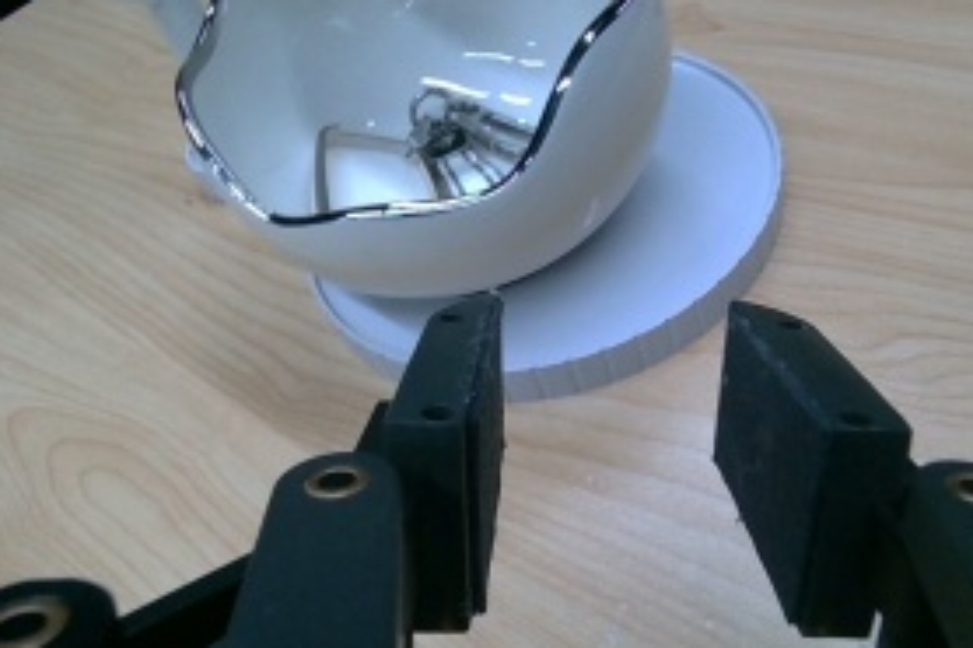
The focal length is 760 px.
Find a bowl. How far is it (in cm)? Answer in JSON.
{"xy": [425, 71], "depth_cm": 26.2}
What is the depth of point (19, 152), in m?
0.395
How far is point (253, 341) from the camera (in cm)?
26.6
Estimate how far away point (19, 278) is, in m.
0.323
